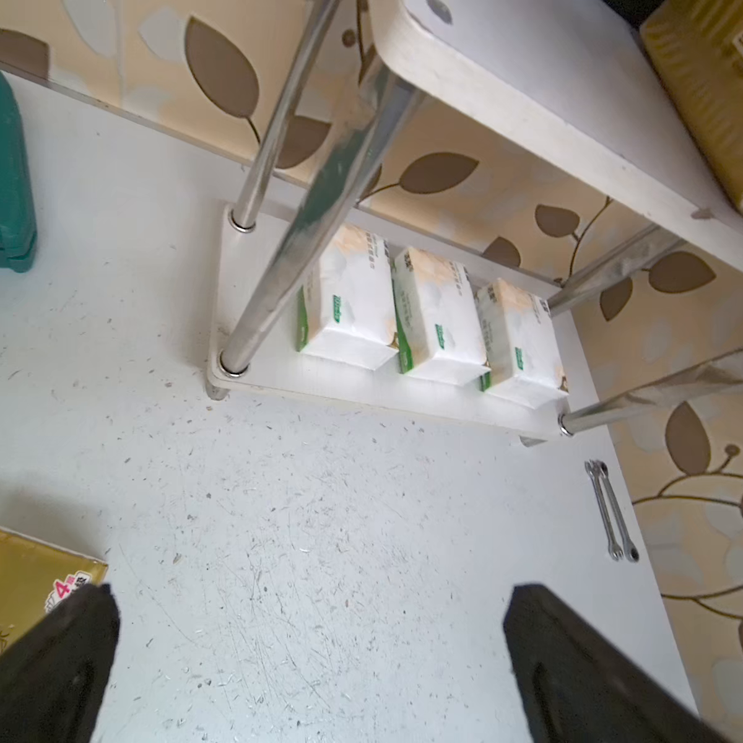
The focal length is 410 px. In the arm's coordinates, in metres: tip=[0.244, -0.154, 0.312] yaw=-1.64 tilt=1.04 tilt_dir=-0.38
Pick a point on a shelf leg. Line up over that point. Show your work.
Shelf leg: pixel (387, 99)
Spot straight below the gripper: (139, 610)
Offset right in the picture ~ 0.023 m
Offset up in the picture ~ 0.169 m
Picture right, in the arm's axes = (cos(yaw), sin(yaw)) = (cos(-1.64), sin(-1.64)) = (-0.069, -0.998)
Picture up, in the arm's axes = (-sin(yaw), cos(yaw)) = (0.998, -0.069)
Move = offset right * picture right + offset up * picture up = 0.023 * (-0.069, -0.998) + 0.169 * (0.998, -0.069) = (0.167, -0.035) m
New position = tip + move = (0.244, -0.154) + (0.167, -0.035) = (0.411, -0.189) m
Length of the move = sqrt(0.167**2 + (-0.035)**2) = 0.171 m
Lined up before the move (within 0.02 m)? 0.171 >= 0.02, so no
